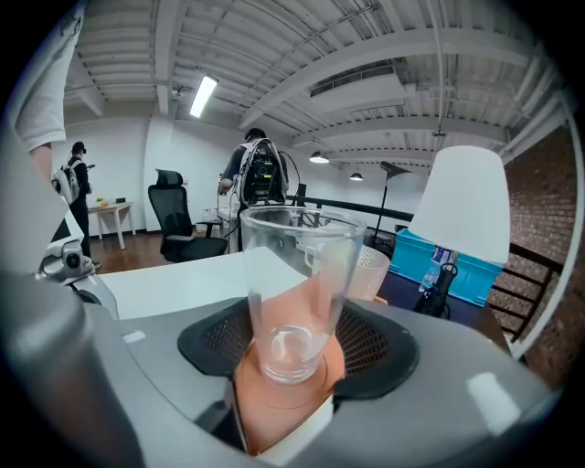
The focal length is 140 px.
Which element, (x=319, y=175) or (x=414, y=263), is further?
(x=319, y=175)

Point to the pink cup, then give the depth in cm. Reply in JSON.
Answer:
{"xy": [370, 270], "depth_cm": 11.6}

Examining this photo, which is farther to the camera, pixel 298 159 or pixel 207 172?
pixel 298 159

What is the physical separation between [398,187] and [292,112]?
348.8 centimetres

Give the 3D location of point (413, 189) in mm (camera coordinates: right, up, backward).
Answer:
(484, 168, -444)

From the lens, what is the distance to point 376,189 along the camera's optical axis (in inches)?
178.56

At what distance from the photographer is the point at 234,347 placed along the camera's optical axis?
0.214 ft

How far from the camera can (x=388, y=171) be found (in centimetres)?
55.7

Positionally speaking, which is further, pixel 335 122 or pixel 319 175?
pixel 319 175

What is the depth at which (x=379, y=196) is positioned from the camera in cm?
446.8

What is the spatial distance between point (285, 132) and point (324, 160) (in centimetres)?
166.1

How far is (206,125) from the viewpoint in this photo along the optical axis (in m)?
2.544

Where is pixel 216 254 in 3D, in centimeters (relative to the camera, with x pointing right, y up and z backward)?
(-66.9, -20.3, -108.9)

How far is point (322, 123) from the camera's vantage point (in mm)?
3096

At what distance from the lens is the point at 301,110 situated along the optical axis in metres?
2.574

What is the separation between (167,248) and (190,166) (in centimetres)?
274.9

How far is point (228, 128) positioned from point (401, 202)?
556.4 cm

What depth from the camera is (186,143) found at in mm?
2434
